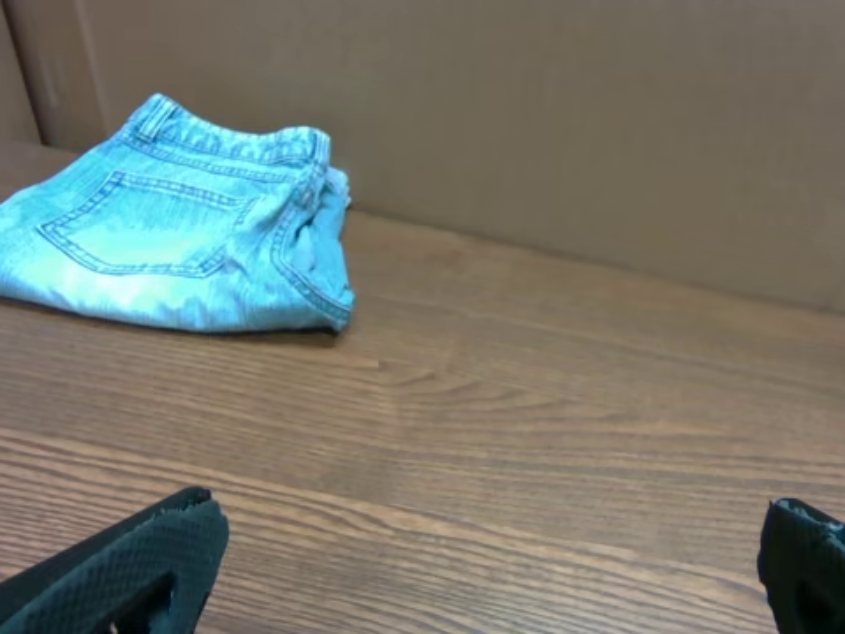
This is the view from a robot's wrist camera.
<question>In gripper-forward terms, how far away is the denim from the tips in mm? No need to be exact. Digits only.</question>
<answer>349</answer>
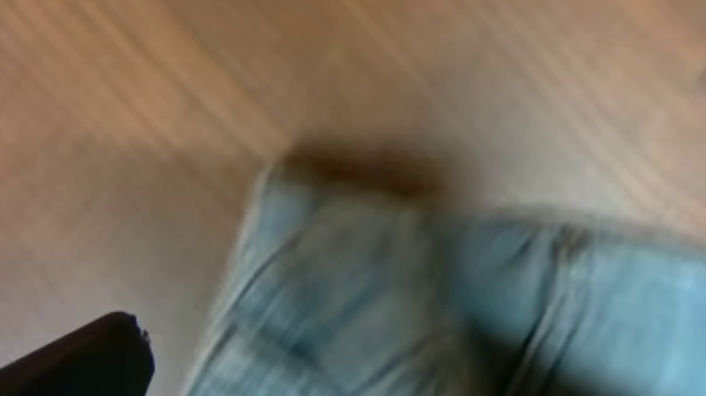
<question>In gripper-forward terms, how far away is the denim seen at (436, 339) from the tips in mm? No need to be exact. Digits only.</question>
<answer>74</answer>
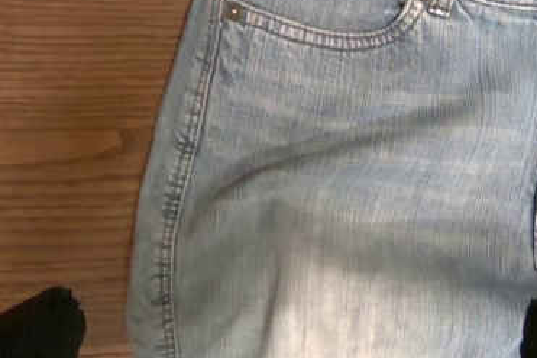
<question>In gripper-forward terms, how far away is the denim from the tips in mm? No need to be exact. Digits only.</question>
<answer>192</answer>
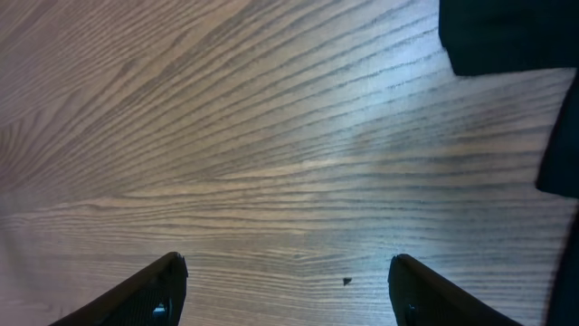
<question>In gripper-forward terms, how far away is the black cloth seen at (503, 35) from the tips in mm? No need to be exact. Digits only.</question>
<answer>84</answer>
